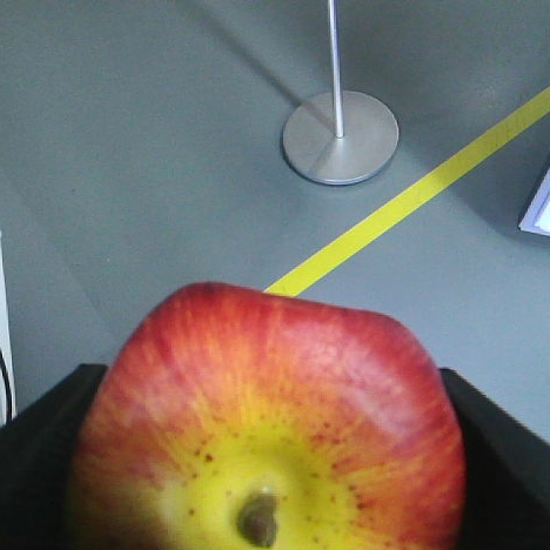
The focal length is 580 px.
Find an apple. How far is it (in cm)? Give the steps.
Position in the image: (261, 428)
Endpoints: (82, 423), (456, 423)
Apparent size = 456 - 82 = 374 px
Actual size: about 6.0 cm
Distance from the camera = focal length * actual size / apparent size = 580 * 6.0 / 374 = 9.3 cm
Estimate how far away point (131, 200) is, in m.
1.398
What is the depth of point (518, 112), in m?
1.402
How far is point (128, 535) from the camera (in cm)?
8.5
